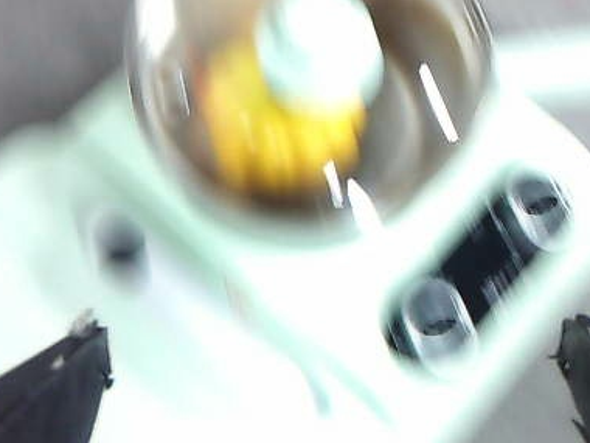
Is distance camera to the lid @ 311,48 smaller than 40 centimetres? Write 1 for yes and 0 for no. 1
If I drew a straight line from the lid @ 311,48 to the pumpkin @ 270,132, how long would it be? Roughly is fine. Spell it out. five centimetres
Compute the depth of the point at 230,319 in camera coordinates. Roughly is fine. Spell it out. thirty centimetres
